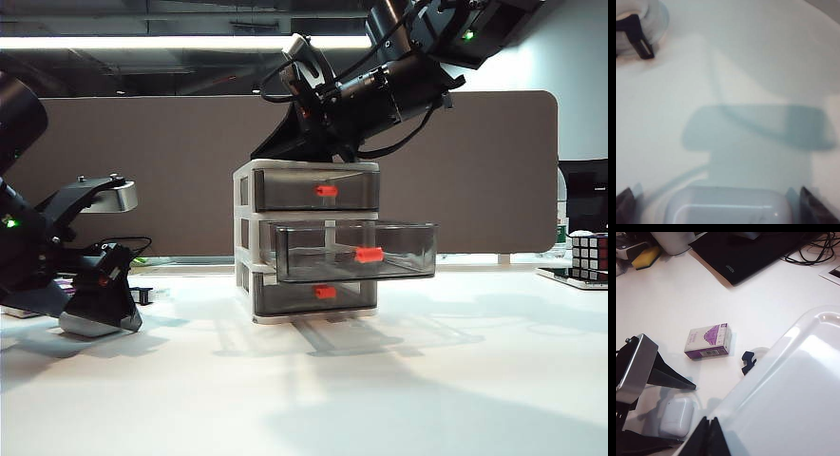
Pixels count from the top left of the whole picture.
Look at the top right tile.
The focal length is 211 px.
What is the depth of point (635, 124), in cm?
10.7
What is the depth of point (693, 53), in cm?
12.0
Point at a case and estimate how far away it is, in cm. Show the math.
Position in the image: (728, 205)
Opposite edges: (667, 204), (788, 204)
Size in pixels = 788 - 667 = 121 px
Actual size ≈ 5.4 cm
Distance = focal length * actual size / size in pixels = 211 * 5.4 / 121 = 9.4 cm
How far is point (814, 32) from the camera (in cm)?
12.6
